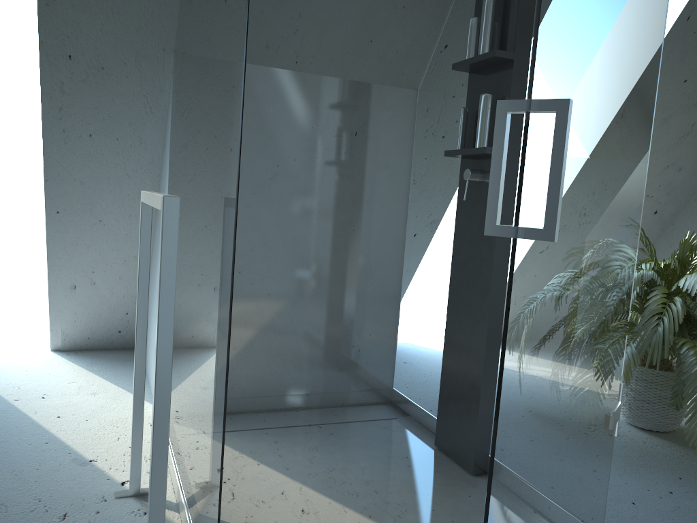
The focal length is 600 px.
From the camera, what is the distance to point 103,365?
2911mm

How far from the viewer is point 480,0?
205 centimetres

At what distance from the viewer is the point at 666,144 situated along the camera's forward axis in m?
3.21

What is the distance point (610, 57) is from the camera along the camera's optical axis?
952mm

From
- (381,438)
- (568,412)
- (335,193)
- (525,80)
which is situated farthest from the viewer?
(335,193)

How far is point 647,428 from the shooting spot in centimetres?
256

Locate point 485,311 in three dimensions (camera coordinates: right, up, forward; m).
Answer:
(0.45, -0.16, 1.97)

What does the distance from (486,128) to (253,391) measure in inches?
53.8

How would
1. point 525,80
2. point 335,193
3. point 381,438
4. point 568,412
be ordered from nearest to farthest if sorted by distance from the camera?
point 568,412, point 525,80, point 381,438, point 335,193

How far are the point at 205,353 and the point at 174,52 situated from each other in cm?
128

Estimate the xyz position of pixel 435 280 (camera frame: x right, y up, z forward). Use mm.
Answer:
(346, -77, 2386)

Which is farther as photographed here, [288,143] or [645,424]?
[645,424]

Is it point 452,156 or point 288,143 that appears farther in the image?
point 288,143

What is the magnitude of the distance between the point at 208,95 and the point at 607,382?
112 cm

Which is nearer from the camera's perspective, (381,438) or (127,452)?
(127,452)

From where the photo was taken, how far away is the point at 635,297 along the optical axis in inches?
95.6

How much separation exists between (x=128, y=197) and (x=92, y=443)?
104 cm

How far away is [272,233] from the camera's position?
7.90 feet

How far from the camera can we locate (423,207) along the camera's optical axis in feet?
8.18

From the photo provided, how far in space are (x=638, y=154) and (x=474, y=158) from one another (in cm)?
77

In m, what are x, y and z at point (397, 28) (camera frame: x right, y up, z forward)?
(0.19, 0.91, 2.35)

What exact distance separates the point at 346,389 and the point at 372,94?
4.11 ft

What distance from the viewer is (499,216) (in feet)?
2.24
